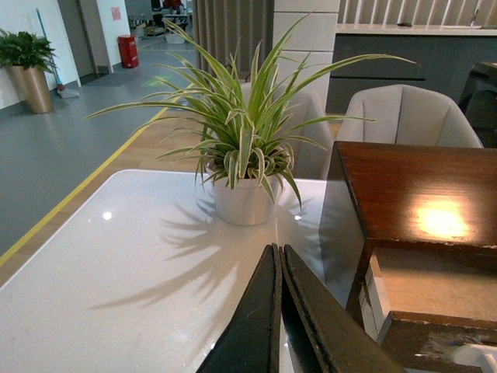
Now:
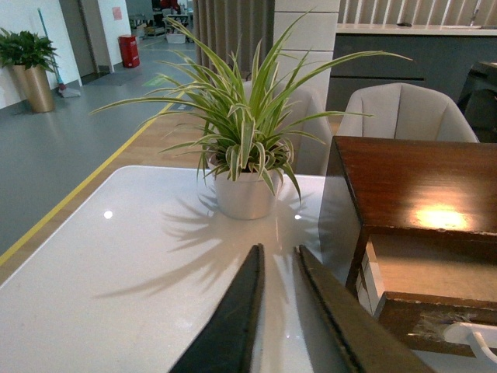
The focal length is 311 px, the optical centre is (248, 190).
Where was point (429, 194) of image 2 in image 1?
[434, 204]
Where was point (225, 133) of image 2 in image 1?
[224, 138]
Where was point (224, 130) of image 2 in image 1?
[223, 135]
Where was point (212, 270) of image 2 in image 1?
[210, 279]
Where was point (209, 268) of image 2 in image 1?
[207, 277]
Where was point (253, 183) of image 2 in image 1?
[252, 190]
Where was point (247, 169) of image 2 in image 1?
[246, 175]
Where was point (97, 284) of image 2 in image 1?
[92, 294]
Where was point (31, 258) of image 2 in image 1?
[24, 266]
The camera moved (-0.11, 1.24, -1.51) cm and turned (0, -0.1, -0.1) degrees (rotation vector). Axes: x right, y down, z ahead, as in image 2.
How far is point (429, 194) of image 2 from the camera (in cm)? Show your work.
In image 1: (434, 204)
Lens distortion: small
With the camera's turn undone = (434, 204) rotated by (0, 0.1, 0.1) degrees = (435, 204)
Shift in y = 204 - 194 = 10 px
Pixels from centre = 204 - 190 = 14 px
Depth = (focal length · move down - pixels from centre · move ahead) / shift = (311 · 1.24 - 14 · (-1.51)) / 10 = (385.64 - (-21.14)) / 10 = 406.78 / 10 = 40.7 cm
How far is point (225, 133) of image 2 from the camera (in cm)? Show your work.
In image 1: (224, 138)
Lens distortion: small
With the camera's turn undone = (224, 138) rotated by (0, 0.1, 0.1) degrees = (225, 138)
Shift in y = 138 - 133 = 5 px, too small to triangulate
Estimated depth ≈ 61.3 cm
